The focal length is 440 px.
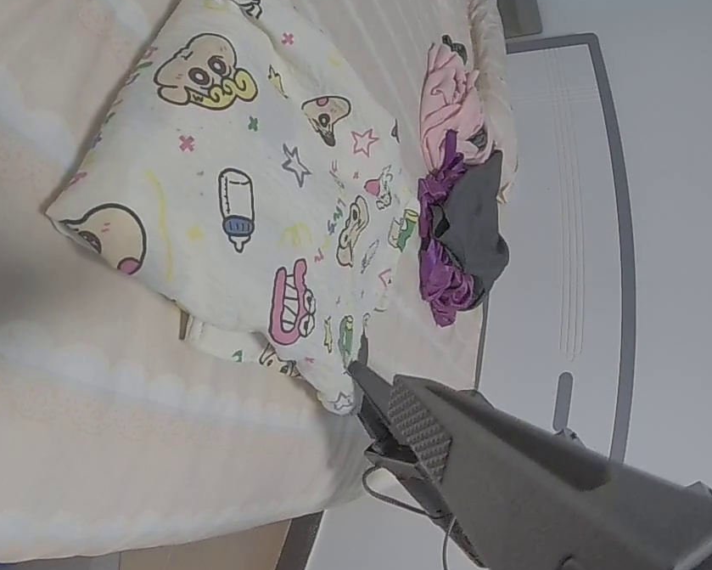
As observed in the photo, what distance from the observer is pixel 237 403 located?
0.272 metres

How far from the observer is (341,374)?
0.327m

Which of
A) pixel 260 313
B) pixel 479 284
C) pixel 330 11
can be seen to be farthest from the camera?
pixel 479 284

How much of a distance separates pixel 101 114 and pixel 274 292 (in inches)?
4.61

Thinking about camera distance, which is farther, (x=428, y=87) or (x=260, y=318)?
(x=428, y=87)

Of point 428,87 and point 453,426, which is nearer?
point 453,426

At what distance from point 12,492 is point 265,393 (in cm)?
18.0

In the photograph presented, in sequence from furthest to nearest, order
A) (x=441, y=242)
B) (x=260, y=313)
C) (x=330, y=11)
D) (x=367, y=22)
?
1. (x=441, y=242)
2. (x=367, y=22)
3. (x=330, y=11)
4. (x=260, y=313)

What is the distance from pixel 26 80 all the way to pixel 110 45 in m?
0.048

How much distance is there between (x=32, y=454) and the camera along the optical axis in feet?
0.467

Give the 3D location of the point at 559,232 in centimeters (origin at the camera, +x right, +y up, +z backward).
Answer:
(63.9, 13.6, -140.5)

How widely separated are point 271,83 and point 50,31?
0.112m

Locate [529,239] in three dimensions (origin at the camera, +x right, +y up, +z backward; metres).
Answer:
(0.545, 0.120, -1.428)

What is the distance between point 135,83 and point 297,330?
0.151 meters

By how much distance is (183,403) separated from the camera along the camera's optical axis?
0.224m

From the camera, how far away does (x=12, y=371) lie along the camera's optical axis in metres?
0.129

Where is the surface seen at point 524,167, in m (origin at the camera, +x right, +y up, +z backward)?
(0.577, 0.360, -1.490)

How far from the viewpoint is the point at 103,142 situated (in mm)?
134

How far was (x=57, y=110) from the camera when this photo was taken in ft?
0.429

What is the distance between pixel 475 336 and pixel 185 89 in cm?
127.7

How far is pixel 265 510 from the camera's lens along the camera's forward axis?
0.341 meters

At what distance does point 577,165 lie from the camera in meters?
1.436
